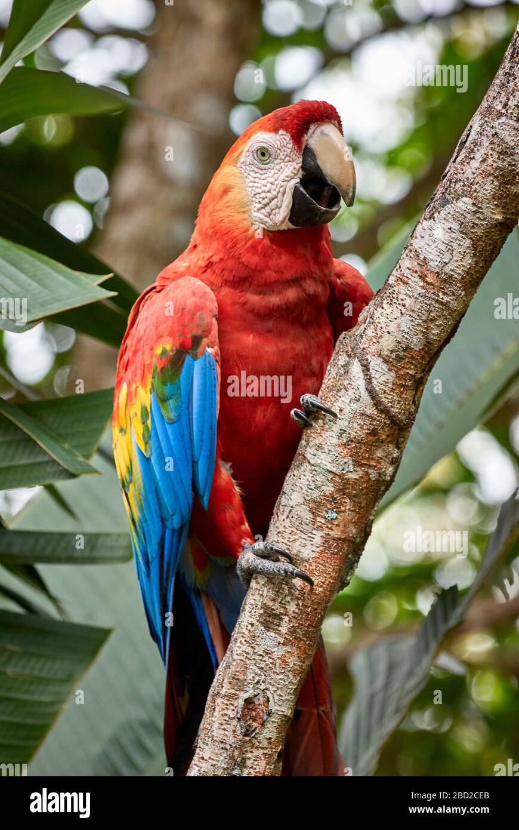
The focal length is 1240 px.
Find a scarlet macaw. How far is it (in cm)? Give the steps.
Location: (232, 404)
Endpoints: (182, 772), (277, 110)
Apparent span = √((277 - 182)² + (772 - 110)²) = 669 px
Real span ≈ 59.0 cm
Distance = focal length · real span / apparent span = 1240 · 59.0 / 669 = 109.4 cm
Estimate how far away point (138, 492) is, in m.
1.104
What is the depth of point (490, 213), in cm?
85.0
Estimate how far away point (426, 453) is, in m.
1.163
